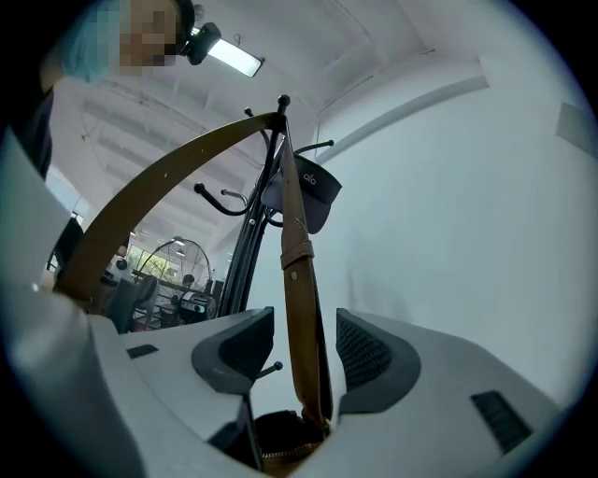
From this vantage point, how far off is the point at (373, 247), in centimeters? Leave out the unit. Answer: 47
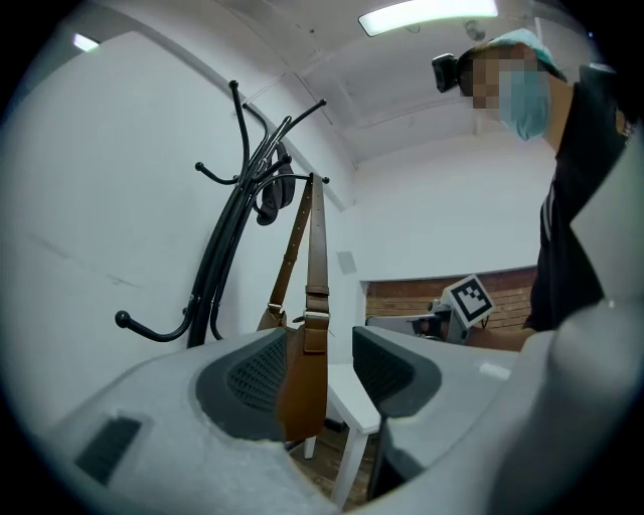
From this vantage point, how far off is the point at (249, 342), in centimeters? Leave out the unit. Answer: 7
